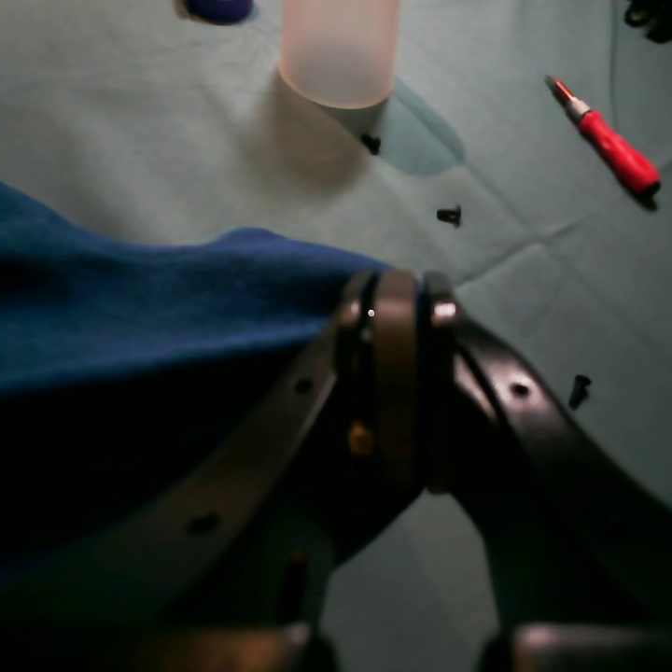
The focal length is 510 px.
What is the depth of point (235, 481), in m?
0.064
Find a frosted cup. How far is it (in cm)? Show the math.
Pixel: (338, 31)
Edge pixels: (281, 54), (394, 54)
Apparent size = 394 − 281 = 113 px
True size ≈ 7.6 cm
Distance from the camera = focal length × true size / apparent size = 510 × 7.6 / 113 = 34.3 cm
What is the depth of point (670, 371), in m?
0.293
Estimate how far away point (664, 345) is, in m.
0.302
